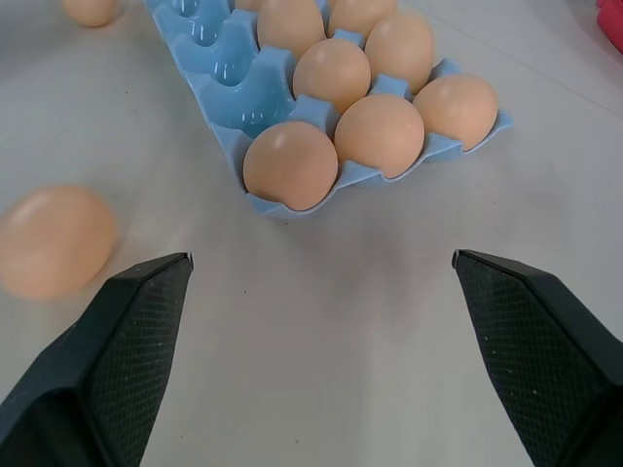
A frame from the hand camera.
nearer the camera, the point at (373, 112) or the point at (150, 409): point at (150, 409)
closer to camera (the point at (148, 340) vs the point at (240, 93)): point at (148, 340)
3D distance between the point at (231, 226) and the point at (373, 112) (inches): 3.5
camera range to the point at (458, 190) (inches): 8.0
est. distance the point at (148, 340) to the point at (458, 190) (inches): 6.9
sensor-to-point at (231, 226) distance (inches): 7.5
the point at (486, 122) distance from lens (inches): 7.7
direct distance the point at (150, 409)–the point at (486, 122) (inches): 7.7
